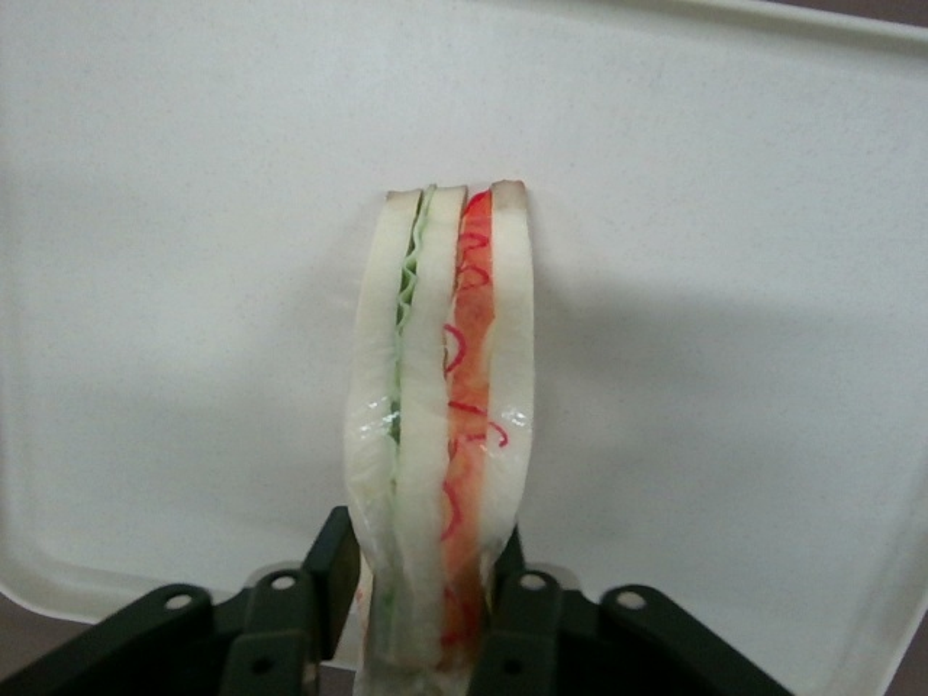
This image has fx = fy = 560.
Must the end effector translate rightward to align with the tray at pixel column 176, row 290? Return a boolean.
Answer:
False
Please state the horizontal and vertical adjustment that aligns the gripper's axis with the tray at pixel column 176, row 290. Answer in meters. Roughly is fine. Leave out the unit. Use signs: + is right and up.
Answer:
(-0.09, 0.07)
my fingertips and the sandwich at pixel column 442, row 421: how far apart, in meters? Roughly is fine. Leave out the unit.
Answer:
0.05
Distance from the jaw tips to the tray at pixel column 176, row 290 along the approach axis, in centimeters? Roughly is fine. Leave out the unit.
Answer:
5
